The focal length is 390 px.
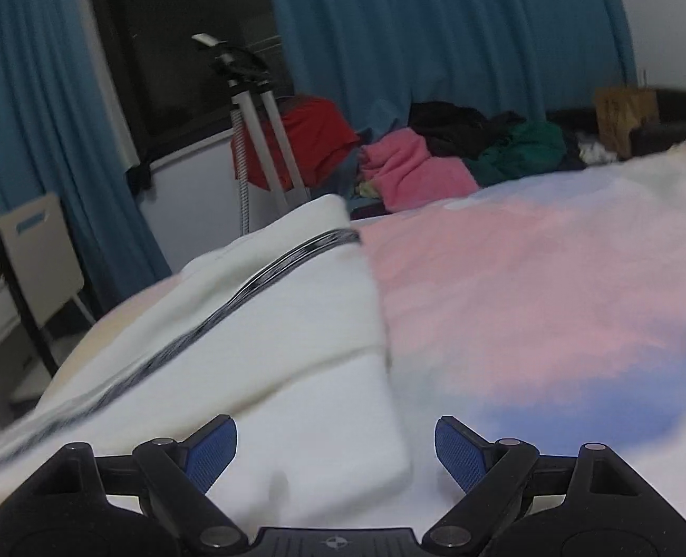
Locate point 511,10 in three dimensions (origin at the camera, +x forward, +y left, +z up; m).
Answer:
(1.293, -0.703, 1.169)

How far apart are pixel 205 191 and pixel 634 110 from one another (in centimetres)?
181.1

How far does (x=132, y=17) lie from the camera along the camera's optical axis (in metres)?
1.37

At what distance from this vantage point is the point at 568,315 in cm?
27.4

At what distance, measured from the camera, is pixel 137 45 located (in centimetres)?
143.9

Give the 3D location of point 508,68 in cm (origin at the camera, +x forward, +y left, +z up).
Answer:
(141.4, -69.0, 91.3)

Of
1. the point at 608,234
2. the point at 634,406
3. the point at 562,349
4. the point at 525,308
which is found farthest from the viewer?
the point at 608,234

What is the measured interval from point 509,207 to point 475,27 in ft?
4.48

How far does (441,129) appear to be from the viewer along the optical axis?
1.32 metres

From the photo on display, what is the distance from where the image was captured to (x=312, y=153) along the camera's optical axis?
1245 mm

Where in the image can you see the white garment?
(311, 382)

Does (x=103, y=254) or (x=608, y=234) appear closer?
(x=608, y=234)

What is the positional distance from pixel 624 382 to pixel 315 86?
1.48m

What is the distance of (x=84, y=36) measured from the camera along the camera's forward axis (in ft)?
4.07

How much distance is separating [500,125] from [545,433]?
1.26 meters

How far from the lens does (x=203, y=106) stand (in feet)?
5.19

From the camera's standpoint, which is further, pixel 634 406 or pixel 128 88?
pixel 128 88

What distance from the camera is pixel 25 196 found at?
1.44 metres
